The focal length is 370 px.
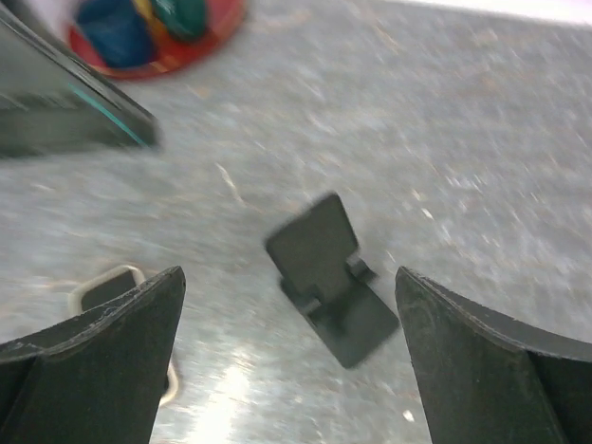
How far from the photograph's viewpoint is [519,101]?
18.25 inches

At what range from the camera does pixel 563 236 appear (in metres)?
0.38

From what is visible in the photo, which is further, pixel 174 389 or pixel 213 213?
pixel 213 213

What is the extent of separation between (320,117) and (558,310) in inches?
13.37

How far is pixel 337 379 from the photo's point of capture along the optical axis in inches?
13.53

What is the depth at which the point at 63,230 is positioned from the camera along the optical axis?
0.45 metres

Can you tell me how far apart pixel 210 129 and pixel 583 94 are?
0.47 meters

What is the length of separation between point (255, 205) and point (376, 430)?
0.856 ft

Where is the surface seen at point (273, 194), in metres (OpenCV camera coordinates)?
(-0.027, -0.033, 0.442)

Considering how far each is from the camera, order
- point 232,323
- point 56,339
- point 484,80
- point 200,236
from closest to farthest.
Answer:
point 56,339 → point 232,323 → point 200,236 → point 484,80

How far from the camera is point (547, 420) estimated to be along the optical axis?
0.06 meters

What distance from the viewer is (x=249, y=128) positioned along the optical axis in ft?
1.61

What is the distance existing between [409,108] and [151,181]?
1.127ft

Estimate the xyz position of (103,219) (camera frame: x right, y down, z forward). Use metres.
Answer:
(-0.237, -0.003, 0.453)

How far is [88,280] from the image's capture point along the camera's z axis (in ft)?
1.37

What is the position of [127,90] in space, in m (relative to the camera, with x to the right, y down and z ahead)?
(-0.252, -0.197, 0.552)

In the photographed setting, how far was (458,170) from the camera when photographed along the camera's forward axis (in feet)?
1.41

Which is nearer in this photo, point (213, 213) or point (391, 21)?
point (213, 213)

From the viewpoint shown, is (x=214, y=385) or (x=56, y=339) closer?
(x=56, y=339)

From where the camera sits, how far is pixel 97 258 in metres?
0.43

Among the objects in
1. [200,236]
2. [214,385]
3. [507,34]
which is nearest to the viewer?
[214,385]

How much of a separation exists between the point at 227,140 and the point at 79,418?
1.439 feet

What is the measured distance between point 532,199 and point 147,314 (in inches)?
16.65
